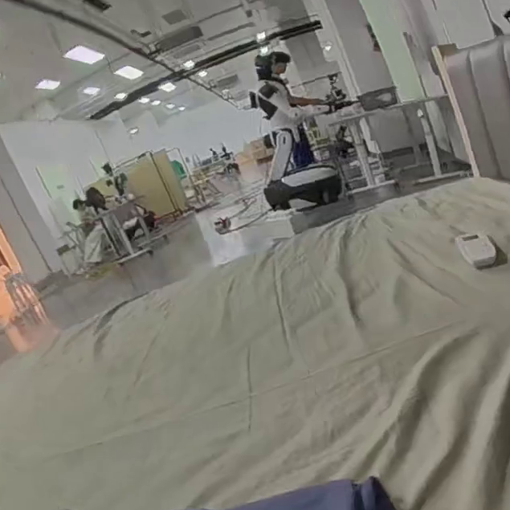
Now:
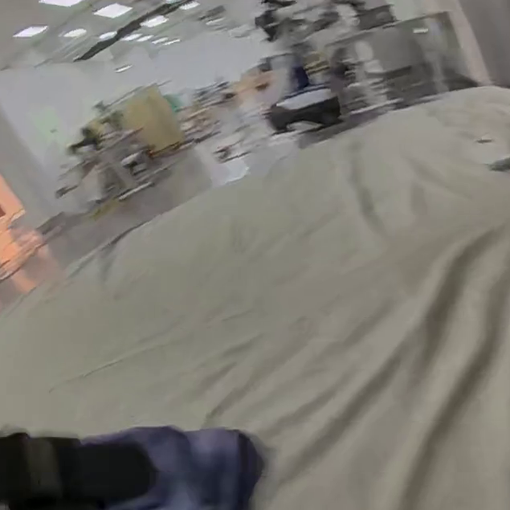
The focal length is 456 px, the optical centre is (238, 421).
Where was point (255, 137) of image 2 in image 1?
[254, 211]
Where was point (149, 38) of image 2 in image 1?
[160, 104]
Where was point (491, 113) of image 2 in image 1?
[479, 207]
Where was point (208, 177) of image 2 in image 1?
[205, 247]
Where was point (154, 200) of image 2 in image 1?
[151, 267]
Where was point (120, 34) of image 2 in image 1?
[132, 97]
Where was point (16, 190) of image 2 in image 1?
[17, 244]
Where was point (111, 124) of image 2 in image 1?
[115, 186]
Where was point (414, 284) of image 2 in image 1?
[392, 384]
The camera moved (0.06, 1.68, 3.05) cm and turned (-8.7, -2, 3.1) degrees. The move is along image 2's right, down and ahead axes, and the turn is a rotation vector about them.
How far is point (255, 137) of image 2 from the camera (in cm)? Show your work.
Match in image 1: (254, 211)
Lens distortion: too large to triangulate
Depth ≈ 439.3 cm
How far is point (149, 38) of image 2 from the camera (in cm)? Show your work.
Match in image 1: (160, 104)
Lens distortion: too large to triangulate
Depth ≈ 532.8 cm
